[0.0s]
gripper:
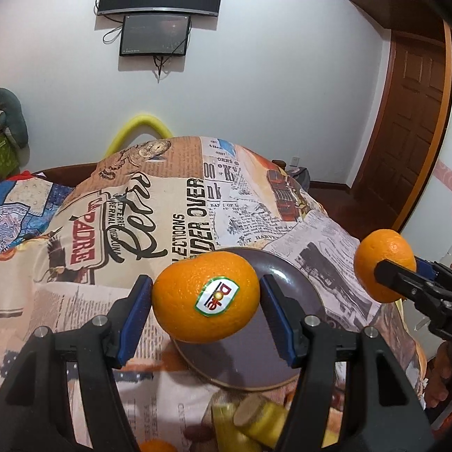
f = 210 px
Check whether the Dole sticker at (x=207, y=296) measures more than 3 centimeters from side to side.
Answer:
No.
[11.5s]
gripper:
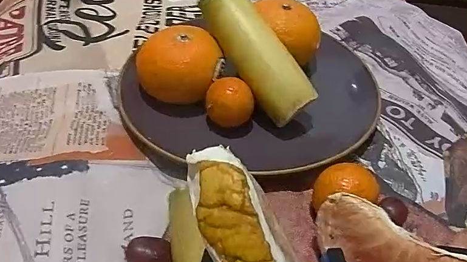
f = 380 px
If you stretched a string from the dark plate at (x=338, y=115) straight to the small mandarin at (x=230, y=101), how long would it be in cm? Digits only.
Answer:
8.3
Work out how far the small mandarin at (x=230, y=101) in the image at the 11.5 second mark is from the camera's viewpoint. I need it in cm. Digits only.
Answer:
23.4
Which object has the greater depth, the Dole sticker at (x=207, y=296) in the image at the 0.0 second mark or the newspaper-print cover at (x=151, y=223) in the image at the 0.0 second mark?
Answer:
newspaper-print cover
